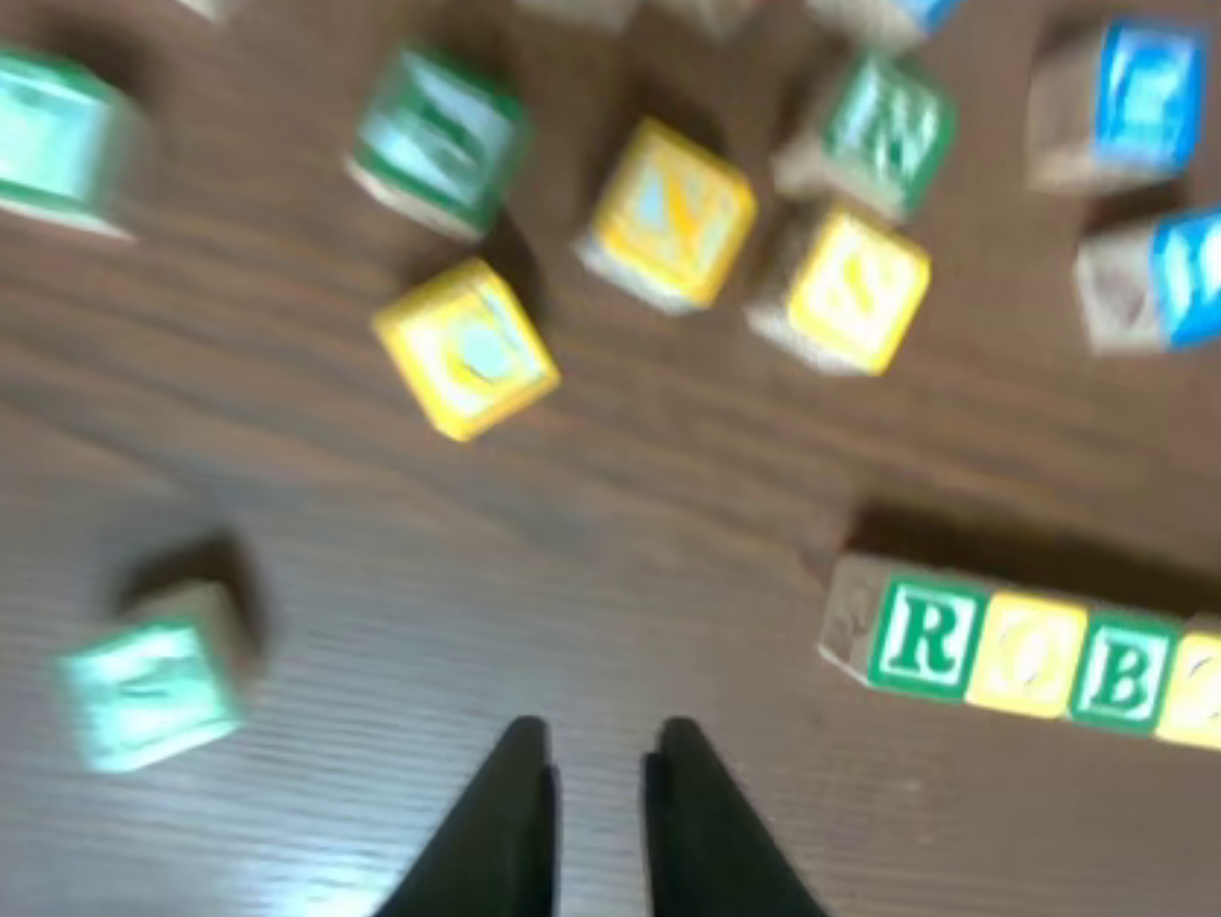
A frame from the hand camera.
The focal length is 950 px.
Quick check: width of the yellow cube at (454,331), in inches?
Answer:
~1.2 in
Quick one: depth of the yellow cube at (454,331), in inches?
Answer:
~8.6 in
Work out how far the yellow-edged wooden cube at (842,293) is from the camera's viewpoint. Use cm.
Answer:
~23.5 cm
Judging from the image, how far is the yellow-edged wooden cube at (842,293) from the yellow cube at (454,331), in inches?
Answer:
~3.8 in
